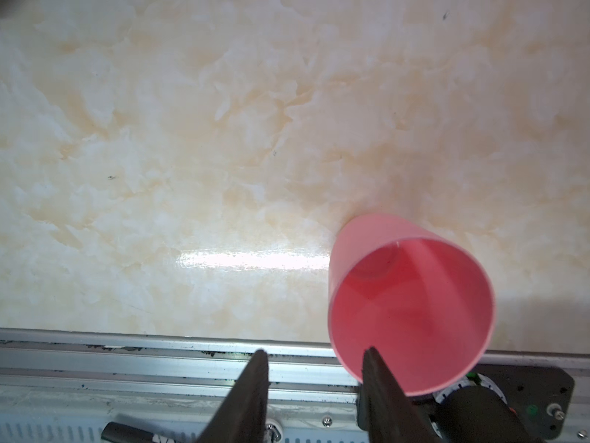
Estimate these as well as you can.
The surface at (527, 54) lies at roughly 171 millimeters from the camera.
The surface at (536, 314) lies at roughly 210 millimeters from the camera.
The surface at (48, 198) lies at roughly 232 millimeters from the camera.
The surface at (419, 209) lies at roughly 202 millimeters from the camera.
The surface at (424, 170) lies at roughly 195 millimeters from the camera.
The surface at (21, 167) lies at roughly 229 millimeters from the camera.
